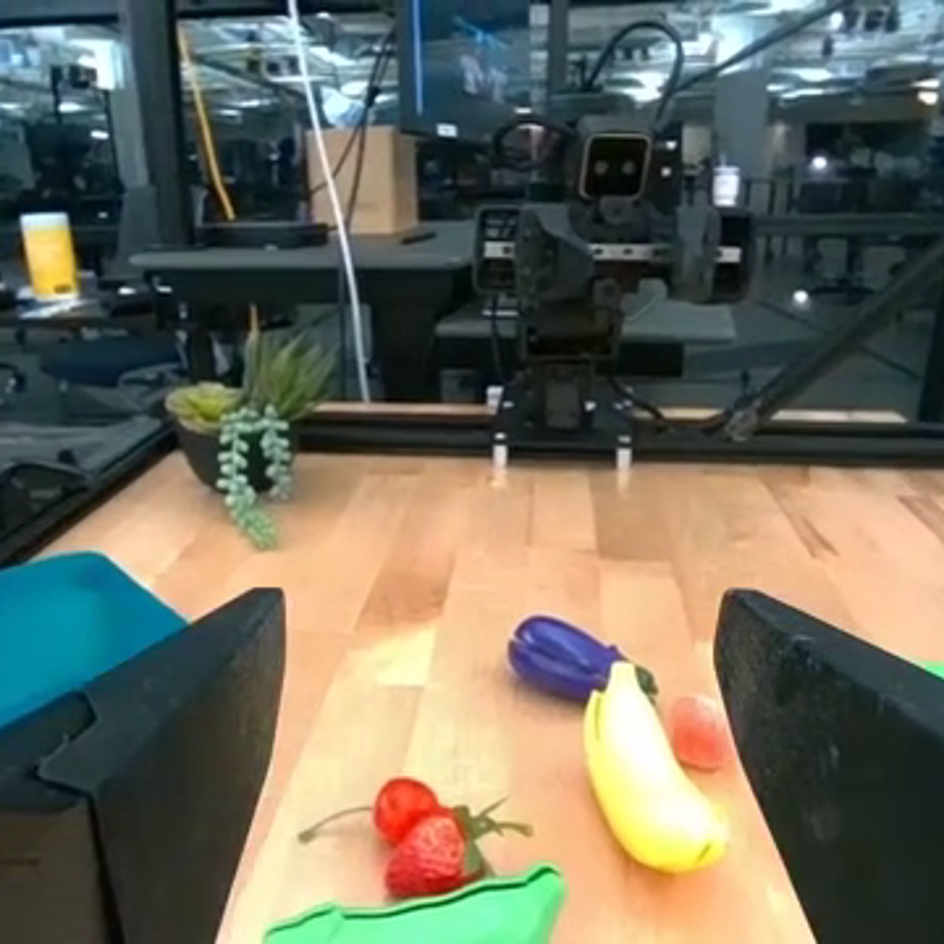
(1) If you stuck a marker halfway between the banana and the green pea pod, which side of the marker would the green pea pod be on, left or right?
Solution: left
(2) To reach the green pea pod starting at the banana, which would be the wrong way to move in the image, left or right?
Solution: right
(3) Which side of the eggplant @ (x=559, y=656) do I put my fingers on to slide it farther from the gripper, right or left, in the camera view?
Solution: left
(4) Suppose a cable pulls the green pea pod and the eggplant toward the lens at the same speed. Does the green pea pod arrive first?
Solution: yes
